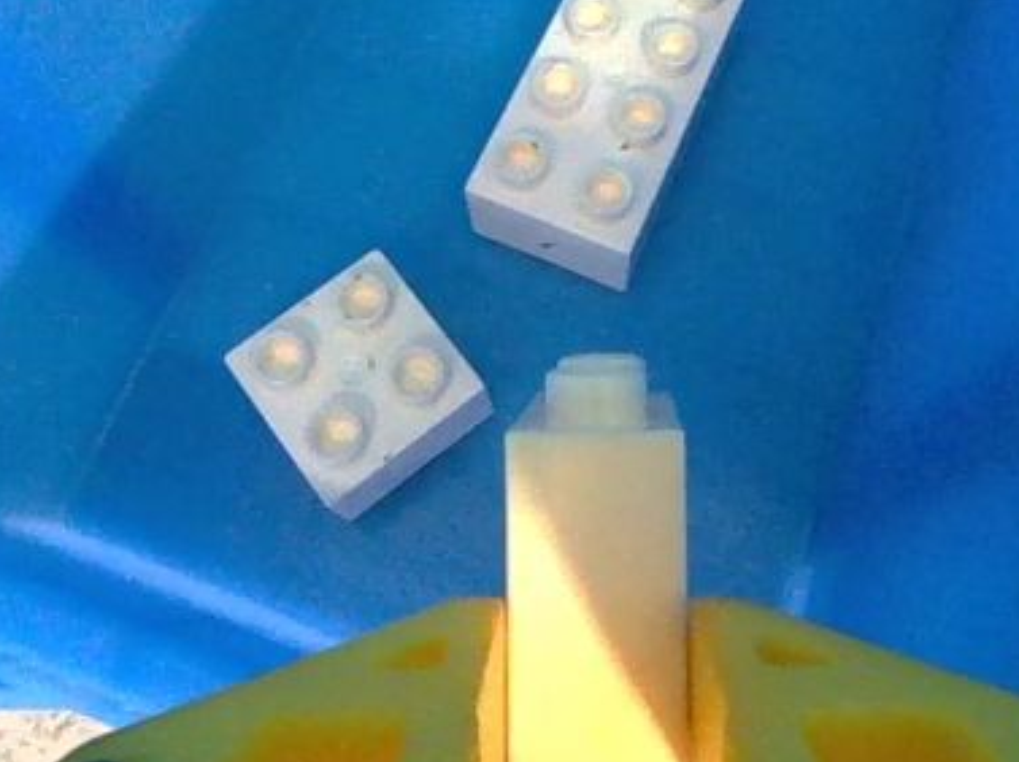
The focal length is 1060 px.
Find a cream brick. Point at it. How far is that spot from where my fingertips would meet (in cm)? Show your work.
Where the fingertips would meet: pixel (598, 655), depth ≈ 9.3 cm
Cream brick: pixel (595, 536), depth ≈ 9.1 cm
Ahead = object depth - fingertip depth = 9.1 - 9.3 = -0.2 cm
Right of the fingertips ≈ 0.0 cm
Down from the fingertips ≈ -1.1 cm
Straight-line distance = √(ahead² + right² + down²) = √((-0.2)² + 0.0² + (-1.1)²) = 1.1 cm
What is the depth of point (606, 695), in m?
0.089
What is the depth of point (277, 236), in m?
0.205
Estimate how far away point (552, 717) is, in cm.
8.9
